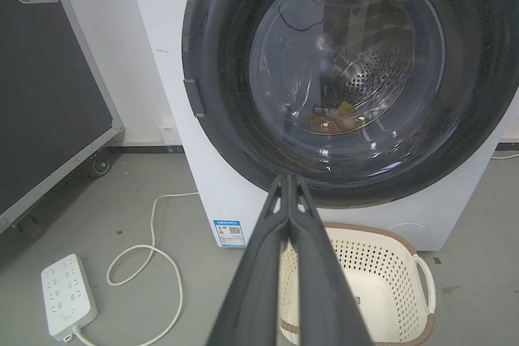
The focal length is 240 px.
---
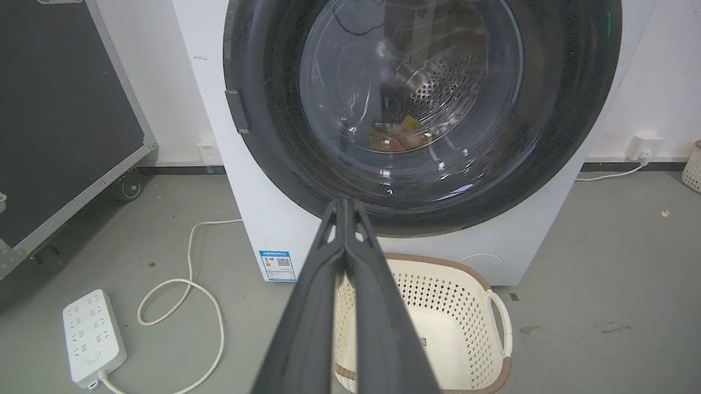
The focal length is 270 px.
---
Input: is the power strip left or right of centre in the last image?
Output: Left
